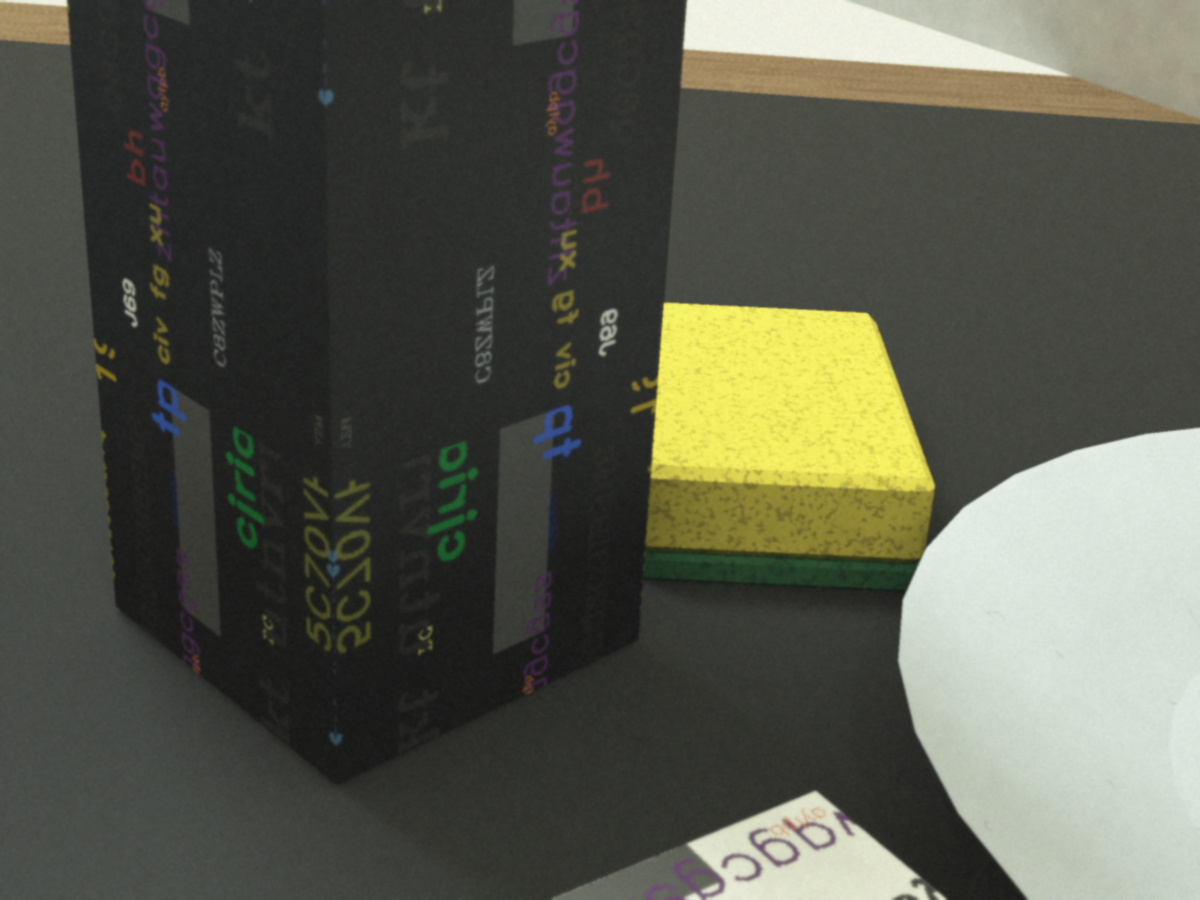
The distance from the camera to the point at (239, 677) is 29.3 cm.
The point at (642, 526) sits 30.9 cm from the camera.
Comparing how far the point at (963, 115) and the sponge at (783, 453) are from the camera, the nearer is the sponge at (783, 453).
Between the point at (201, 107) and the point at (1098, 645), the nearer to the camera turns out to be the point at (201, 107).
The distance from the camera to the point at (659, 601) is 33.5 cm.
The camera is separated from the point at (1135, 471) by 35.1 cm.
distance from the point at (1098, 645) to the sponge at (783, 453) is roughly 6.8 cm
